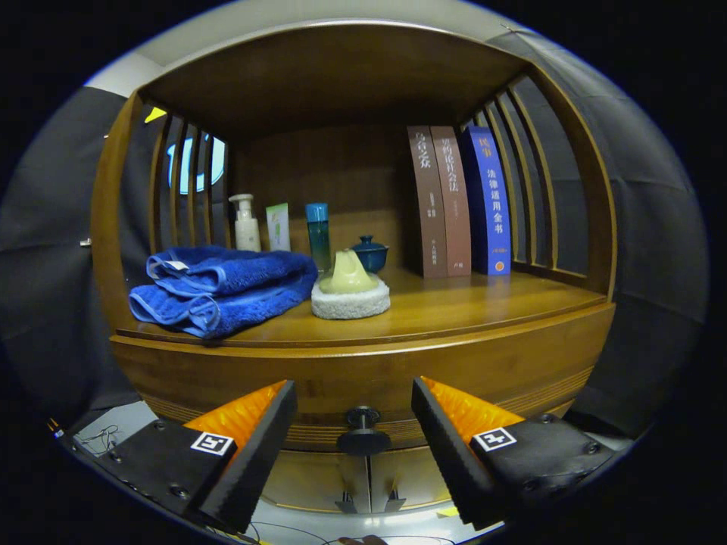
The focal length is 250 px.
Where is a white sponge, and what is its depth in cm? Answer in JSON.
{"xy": [366, 303], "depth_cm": 21.4}
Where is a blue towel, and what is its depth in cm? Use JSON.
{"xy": [221, 290], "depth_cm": 19.2}
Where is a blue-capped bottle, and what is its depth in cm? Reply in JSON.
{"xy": [319, 235], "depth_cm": 41.6}
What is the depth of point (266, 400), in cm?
11.3
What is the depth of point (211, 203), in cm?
39.9
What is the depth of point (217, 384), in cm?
16.4
